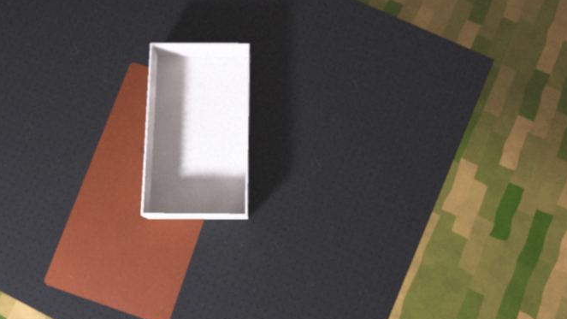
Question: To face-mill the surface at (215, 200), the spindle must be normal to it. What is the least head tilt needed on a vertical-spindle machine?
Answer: 0 degrees.

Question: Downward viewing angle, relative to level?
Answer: 80 degrees.

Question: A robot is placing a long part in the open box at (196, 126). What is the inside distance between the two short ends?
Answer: 29 cm.

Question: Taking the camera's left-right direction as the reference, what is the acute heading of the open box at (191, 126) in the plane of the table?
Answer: 90 degrees.

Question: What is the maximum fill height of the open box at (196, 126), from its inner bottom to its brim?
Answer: 6 cm.

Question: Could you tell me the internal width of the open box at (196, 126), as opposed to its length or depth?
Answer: 17 cm.

